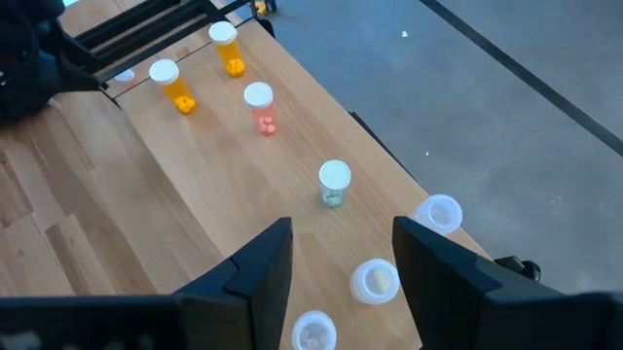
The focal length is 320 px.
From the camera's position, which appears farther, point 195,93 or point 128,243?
point 128,243

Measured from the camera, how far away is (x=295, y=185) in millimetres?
321

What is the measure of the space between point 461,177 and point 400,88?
518mm

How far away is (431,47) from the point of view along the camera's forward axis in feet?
5.406

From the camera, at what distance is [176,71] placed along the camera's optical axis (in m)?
0.301

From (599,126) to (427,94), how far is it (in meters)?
0.820

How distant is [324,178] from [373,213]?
0.259 feet

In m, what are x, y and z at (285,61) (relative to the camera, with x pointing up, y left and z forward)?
(0.135, 0.038, 0.374)

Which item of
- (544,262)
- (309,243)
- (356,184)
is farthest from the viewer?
(544,262)

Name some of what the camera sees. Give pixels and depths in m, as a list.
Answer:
- green bottle [334,183]: 0.259 m
- pink bottle [260,107]: 0.290 m

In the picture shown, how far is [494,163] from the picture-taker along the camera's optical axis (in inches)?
55.66

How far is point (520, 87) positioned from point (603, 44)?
58.0 cm

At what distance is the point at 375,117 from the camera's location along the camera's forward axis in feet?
4.900

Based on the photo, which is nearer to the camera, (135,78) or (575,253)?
(135,78)

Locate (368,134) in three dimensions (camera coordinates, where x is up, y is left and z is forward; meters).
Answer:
(0.044, -0.055, 0.343)

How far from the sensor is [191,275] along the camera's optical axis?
0.427 meters

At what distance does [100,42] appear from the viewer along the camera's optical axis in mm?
567

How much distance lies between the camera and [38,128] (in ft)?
1.669
